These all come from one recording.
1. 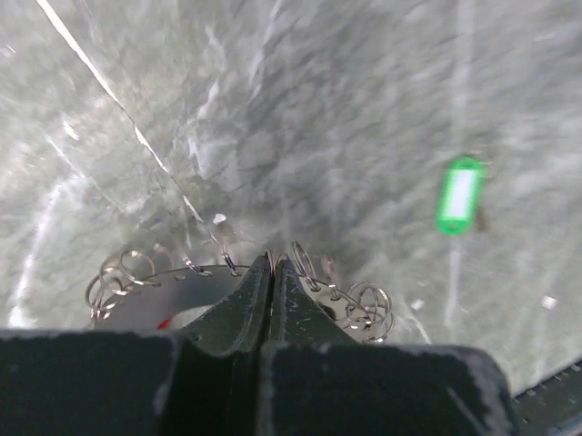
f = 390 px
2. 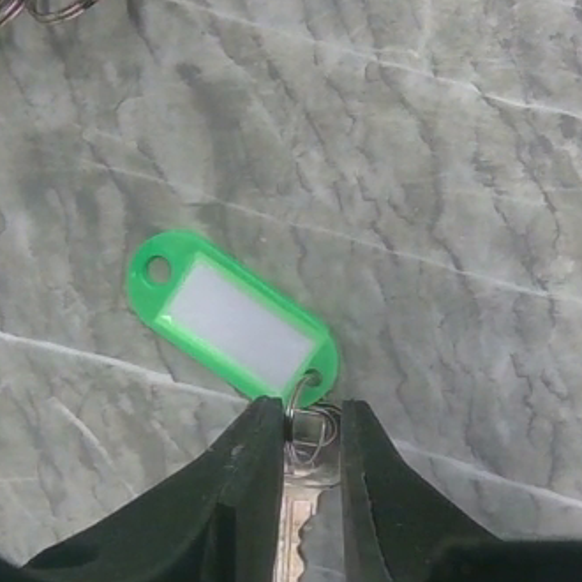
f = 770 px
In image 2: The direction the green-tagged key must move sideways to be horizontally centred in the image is right.
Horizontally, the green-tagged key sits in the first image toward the right.
